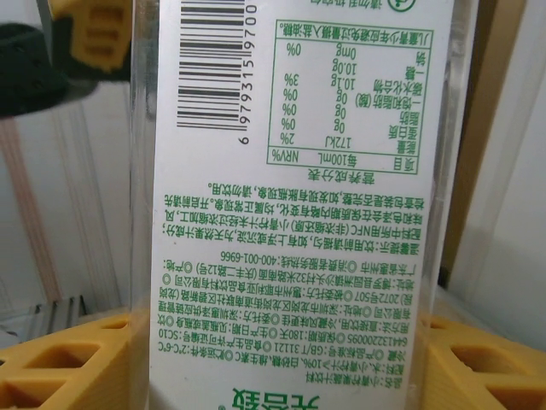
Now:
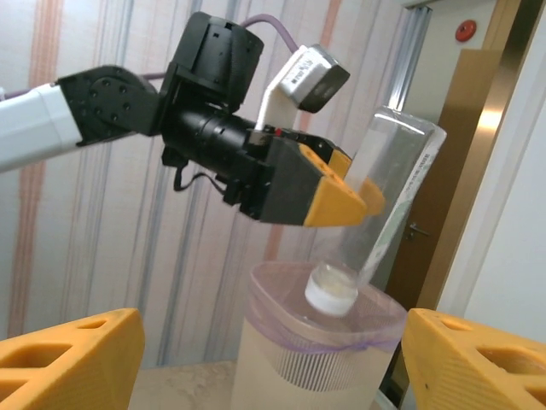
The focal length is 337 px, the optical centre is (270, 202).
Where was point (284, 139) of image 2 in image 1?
moved
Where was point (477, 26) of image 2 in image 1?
out of view
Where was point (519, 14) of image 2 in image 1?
out of view
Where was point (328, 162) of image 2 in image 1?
moved
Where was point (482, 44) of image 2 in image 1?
out of view
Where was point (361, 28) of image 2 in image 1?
out of view
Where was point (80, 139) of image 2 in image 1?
moved
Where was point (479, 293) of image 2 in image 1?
[527, 150]
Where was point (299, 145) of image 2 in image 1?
moved
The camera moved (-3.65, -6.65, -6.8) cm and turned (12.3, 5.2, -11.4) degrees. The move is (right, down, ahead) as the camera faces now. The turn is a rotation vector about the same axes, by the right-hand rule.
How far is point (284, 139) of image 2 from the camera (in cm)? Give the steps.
Same point in image 1: it moved, so can't triangulate
Depth ≈ 23.4 cm
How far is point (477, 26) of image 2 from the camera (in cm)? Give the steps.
Same point in image 1: out of view, so can't triangulate
Depth ≈ 202.4 cm
